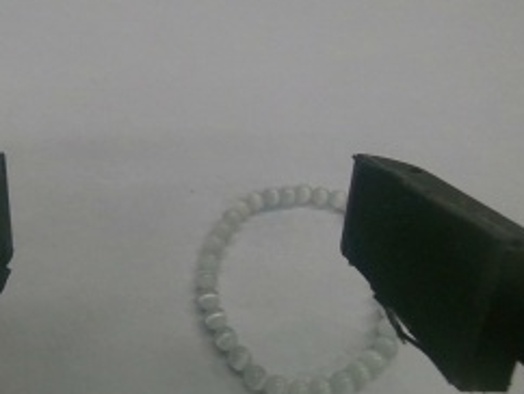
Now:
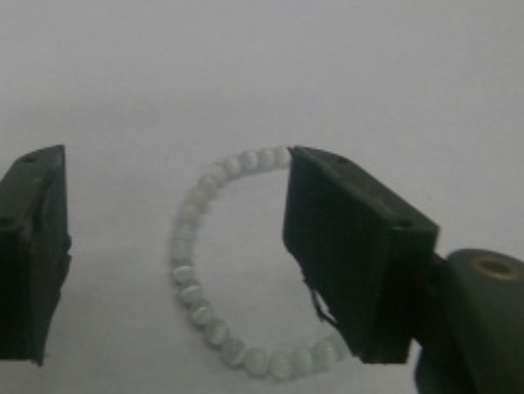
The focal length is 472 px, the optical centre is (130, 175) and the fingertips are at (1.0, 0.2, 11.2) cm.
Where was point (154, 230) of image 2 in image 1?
[181, 259]
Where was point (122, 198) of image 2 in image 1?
[150, 227]
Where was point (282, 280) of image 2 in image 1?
[304, 310]
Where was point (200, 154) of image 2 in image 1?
[224, 189]
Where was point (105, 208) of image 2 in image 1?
[133, 236]
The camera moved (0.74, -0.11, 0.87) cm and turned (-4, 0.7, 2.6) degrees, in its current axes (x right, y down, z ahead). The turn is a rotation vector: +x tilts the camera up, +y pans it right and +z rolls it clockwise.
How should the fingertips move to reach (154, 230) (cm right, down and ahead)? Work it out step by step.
In image 1: (181, 259)
Lens distortion: small
With the camera's turn undone = (181, 259) rotated by (4, -0.7, -2.6) degrees = (178, 223)
Disparity in x = 178 − 154 = 24 px
Pixels from centre = 178 − 130 = 48 px
Depth = (focal length × move right − pixels from centre × move ahead) / disparity = (472 × 0.74 − 48 × 0.87) / 24 = (349.28 − 41.76) / 24 = 307.52 / 24 = 12.8 cm
Right of the camera = (x − centre x) × depth / focal length = (154 − 130) × 12.8 / 472 = 0.7 cm
Down from the camera = (y − centre y) × depth / focal length = (230 − 175) × 12.8 / 472 = 1.5 cm
From the fingertips = (right, down, depth) − fingertips = (0.7, 1.5, 12.8) − (1.0, 0.2, 11.2) = (-0.3, 1.3, 1.6) cm
Would closing now pinch that exact spot? maybe
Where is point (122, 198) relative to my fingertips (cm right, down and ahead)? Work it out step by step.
In image 1: (150, 227)
Lens distortion: small
With the camera's turn undone = (150, 227) rotated by (4, -0.7, -2.6) degrees = (146, 193)
Disparity in x = 146 − 122 = 24 px
Pixels from centre = 146 − 130 = 16 px
Depth = (focal length × move right − pixels from centre × move ahead) / disparity = (472 × 0.74 − 16 × 0.87) / 24 = (349.28 − 13.92) / 24 = 335.36 / 24 = 14.0 cm
Right of the camera = (x − centre x) × depth / focal length = (122 − 130) × 14.0 / 472 = -0.2 cm
Down from the camera = (y − centre y) × depth / focal length = (198 − 175) × 14.0 / 472 = 0.7 cm
From the fingertips = (right, down, depth) − fingertips = (-0.2, 0.7, 14.0) − (1.0, 0.2, 11.2) = (-1.2, 0.5, 2.8) cm
Would closing now pinch that exact spot? no
